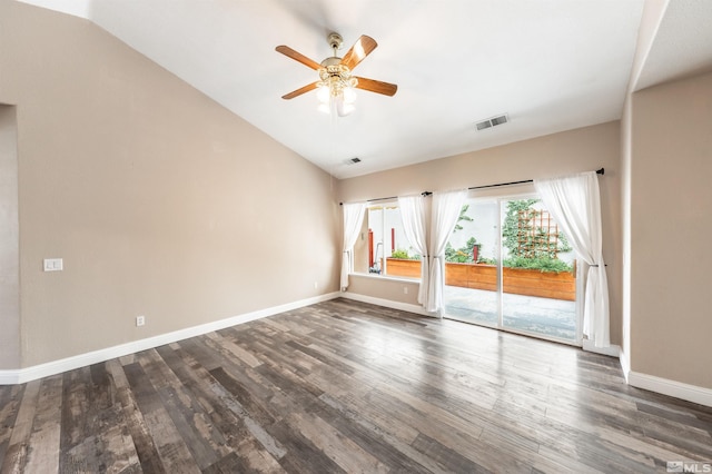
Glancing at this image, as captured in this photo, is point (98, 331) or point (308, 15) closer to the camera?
point (308, 15)

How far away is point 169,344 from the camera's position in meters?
3.51

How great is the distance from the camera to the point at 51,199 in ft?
9.15

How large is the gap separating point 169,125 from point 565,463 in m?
5.36

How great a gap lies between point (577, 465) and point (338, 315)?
3541 millimetres

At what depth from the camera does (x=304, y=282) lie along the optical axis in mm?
5371

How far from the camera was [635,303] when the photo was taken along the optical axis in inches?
96.7

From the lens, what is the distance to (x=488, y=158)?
400 centimetres

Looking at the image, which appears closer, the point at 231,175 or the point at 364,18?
the point at 364,18

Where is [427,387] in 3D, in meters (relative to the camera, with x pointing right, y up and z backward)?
(0.70, -1.47, -2.49)

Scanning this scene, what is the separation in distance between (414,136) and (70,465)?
4776 mm

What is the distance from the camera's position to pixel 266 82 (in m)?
3.42

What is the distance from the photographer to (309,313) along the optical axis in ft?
16.0

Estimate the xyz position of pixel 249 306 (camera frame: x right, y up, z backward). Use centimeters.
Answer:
(-185, -121, -445)

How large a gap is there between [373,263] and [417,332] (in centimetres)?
218

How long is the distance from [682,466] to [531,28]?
132 inches

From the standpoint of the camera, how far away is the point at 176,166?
143 inches

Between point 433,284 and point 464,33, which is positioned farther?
point 433,284

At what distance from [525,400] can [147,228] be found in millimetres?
4726

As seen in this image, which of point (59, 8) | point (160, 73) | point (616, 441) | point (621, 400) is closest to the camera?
point (616, 441)

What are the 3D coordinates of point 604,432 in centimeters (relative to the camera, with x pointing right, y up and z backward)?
(187, -147, -192)

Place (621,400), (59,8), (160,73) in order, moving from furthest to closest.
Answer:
(160,73), (59,8), (621,400)

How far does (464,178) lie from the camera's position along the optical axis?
424 cm
